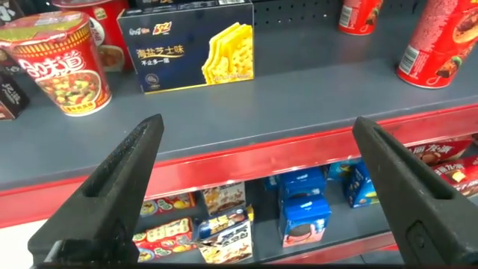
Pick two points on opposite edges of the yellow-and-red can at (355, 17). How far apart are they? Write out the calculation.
Physical size ≈ 6.4 cm
Opposite edges: (340, 17), (377, 17)
Size in the image = 377 - 340 = 37 px
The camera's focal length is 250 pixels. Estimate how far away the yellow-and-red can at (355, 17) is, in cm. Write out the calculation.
Depth = focal length · physical size / size in the image = 250 · 6.4 / 37 = 43.2 cm
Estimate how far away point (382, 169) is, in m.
0.097
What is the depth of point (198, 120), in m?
0.300
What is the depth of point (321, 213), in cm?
51.2
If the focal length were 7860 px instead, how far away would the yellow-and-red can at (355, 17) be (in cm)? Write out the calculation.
Depth = focal length · physical size / size in the image = 7860 · 6.4 / 37 = 1359.6 cm
